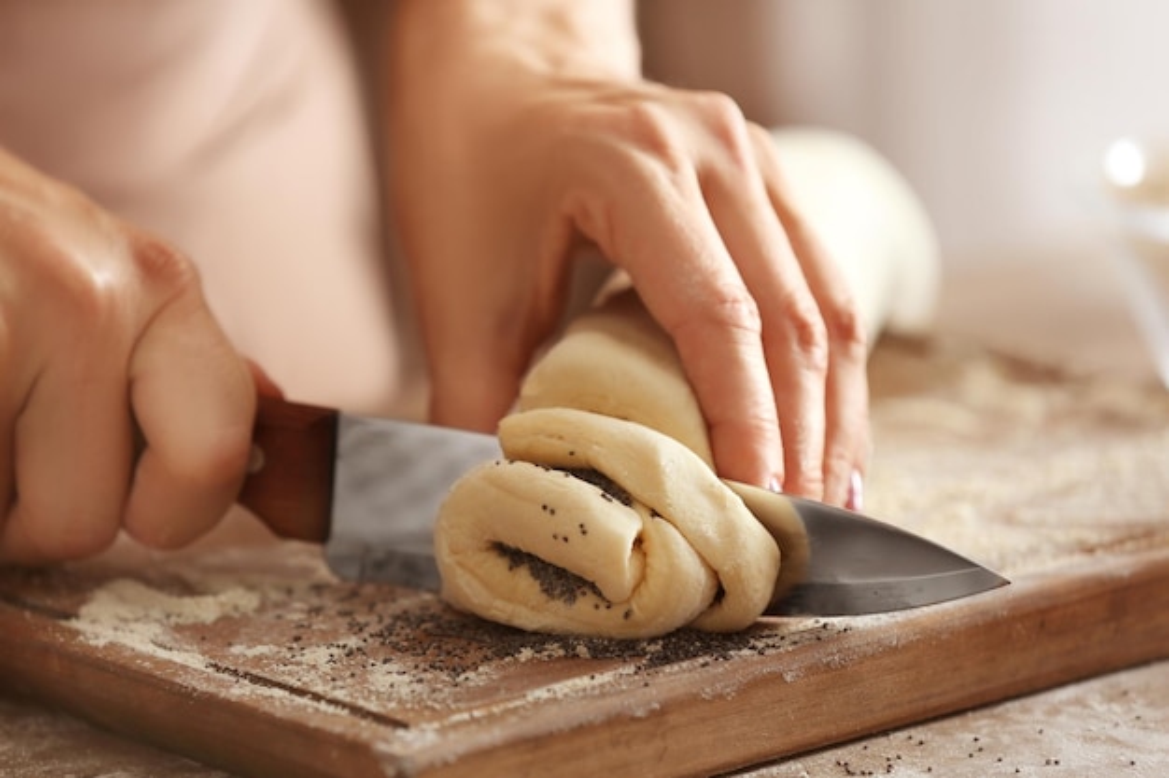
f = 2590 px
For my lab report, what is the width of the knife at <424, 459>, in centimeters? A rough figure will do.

4 cm

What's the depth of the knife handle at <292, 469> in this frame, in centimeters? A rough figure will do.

67 cm

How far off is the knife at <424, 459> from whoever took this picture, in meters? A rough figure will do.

0.65 m

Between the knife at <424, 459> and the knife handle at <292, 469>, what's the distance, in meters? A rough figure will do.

0.04 m

